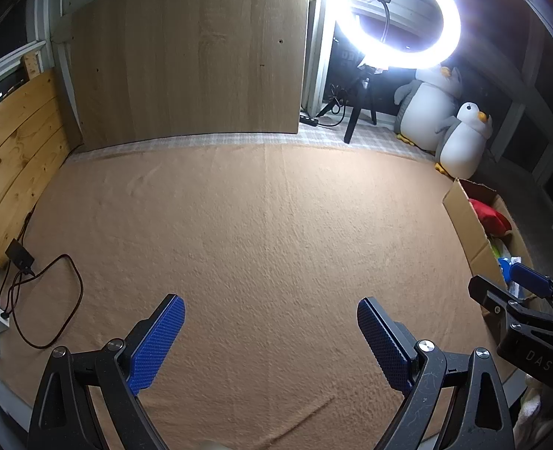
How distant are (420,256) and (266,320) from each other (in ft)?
0.809

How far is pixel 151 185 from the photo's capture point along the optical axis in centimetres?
35.0

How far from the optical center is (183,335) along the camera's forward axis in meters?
0.210

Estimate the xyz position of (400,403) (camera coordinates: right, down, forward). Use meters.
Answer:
(0.142, 0.198, 0.167)

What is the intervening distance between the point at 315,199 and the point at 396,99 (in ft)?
1.418

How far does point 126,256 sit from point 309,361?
0.869ft

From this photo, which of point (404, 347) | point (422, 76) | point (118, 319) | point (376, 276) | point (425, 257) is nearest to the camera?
point (404, 347)

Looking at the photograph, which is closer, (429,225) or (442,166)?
(429,225)

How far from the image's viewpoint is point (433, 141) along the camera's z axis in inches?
18.63

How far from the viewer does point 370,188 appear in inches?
14.98

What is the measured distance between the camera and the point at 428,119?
44.3 cm

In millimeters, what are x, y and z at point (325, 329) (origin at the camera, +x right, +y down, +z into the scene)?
(54, 114, 228)

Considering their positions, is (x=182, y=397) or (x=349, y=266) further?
(x=349, y=266)

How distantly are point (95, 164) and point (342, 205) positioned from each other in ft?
1.751

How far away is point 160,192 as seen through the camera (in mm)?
339

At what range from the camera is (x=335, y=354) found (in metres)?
0.210

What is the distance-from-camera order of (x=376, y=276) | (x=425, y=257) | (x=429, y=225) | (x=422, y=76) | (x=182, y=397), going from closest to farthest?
(x=182, y=397) < (x=376, y=276) < (x=425, y=257) < (x=429, y=225) < (x=422, y=76)

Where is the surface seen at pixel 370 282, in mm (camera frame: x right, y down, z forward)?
(120, 73, 267)

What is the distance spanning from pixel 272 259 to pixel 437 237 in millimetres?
288

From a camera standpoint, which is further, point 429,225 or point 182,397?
point 429,225

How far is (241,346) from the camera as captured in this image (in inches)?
8.30

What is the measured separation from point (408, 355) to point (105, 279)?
1.076ft

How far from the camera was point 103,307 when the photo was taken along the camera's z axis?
212 millimetres
